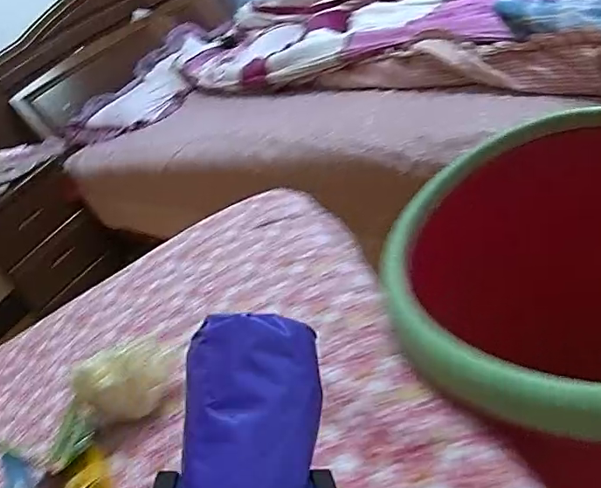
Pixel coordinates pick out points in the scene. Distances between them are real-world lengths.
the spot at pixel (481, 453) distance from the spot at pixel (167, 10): 97.5 in
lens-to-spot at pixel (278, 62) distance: 48.7 in
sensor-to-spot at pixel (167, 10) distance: 89.4 in
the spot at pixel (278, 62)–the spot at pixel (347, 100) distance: 12.3 in
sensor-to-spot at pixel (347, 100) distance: 39.6 in
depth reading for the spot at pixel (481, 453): 7.7 in
